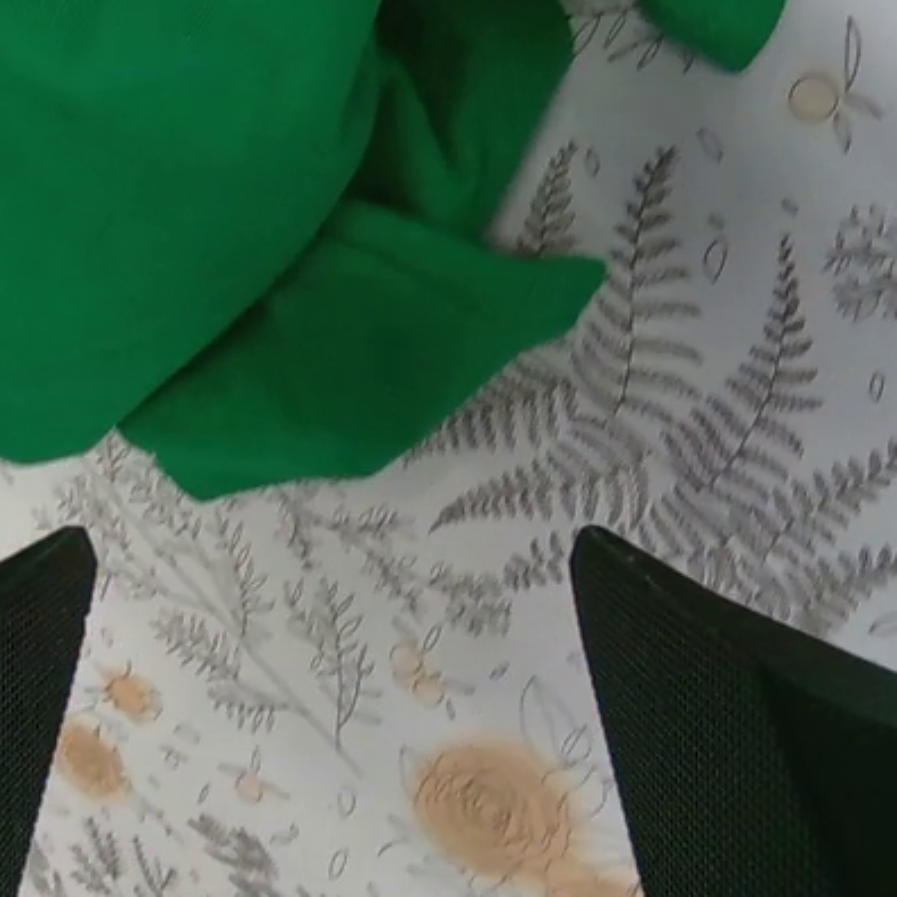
### Is the green cloth at pixel column 16, row 166 inside 40 mm of the manipulator's finger tips? Yes or no?
No

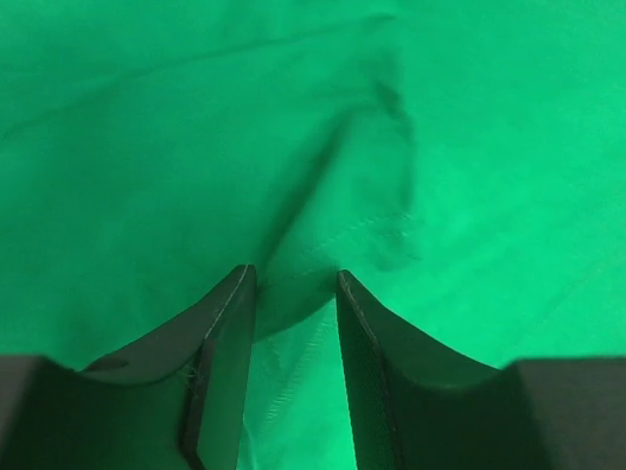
### Is the green cloth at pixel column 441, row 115 inside 200 mm of the manipulator's finger tips? Yes or no?
Yes

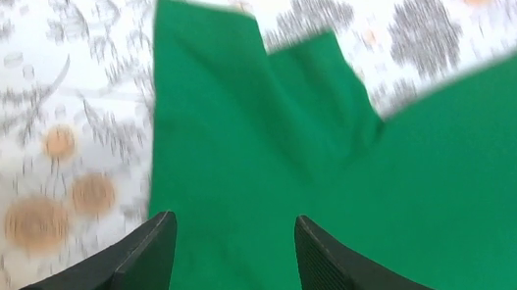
### Is the green cloth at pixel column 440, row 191 inside 100 mm of the manipulator's finger tips? Yes or no?
No

